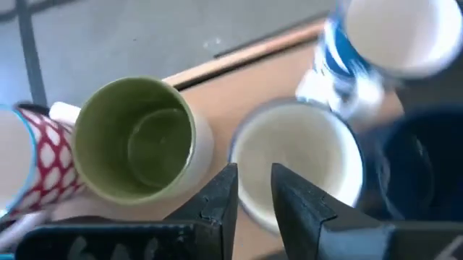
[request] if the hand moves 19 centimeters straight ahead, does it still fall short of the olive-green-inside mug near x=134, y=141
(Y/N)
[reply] N.
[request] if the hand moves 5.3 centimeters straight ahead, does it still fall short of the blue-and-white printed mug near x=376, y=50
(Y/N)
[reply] Y.
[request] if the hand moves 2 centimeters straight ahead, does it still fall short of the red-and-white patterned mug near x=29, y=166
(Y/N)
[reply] Y.
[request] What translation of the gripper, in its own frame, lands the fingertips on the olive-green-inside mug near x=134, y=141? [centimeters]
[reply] 11.6 centimeters to the left, 3.8 centimeters down, 13.2 centimeters forward.
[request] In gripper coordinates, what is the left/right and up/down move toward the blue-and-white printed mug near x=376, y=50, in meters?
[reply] 0.087 meters to the right, 0.053 meters up.
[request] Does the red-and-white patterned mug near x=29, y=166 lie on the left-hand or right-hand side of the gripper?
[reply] Left.
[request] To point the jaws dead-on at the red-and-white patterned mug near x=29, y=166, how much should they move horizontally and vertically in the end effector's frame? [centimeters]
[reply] 14.9 centimeters to the left, 2.0 centimeters down.
